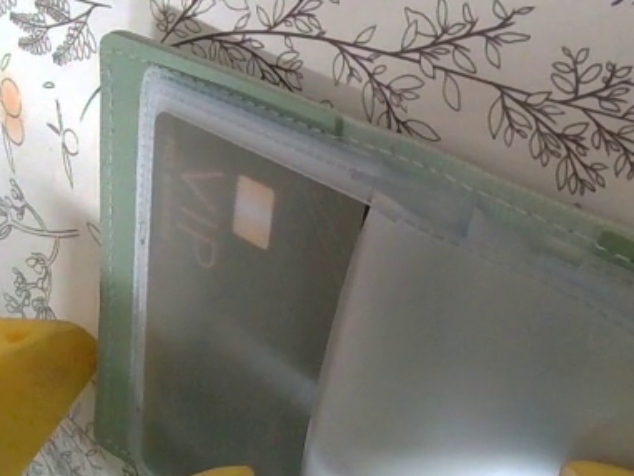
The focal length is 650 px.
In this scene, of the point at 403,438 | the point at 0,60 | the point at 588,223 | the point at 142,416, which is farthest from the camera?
the point at 0,60

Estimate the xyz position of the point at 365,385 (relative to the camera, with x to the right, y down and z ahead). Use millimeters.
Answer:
(8, 23, 100)

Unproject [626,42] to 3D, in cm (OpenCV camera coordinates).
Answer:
(3.8, -2.4, 7.5)

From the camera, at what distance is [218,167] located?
0.114m

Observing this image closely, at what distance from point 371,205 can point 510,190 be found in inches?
0.79

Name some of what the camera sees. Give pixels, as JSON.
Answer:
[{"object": "lifted clear leaf", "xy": [450, 413]}]

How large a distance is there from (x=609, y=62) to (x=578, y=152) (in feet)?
0.039

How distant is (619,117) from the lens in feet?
0.254

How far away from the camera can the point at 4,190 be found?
0.199 m

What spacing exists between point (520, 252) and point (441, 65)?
0.030 meters

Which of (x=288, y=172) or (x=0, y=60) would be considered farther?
(x=0, y=60)

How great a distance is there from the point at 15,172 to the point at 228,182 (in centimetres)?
10.4

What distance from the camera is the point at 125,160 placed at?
134 mm

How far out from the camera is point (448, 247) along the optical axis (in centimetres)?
8.7

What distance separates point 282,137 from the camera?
103 millimetres

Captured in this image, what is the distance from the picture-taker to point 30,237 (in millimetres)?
194

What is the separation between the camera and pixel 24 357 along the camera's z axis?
0.160 meters
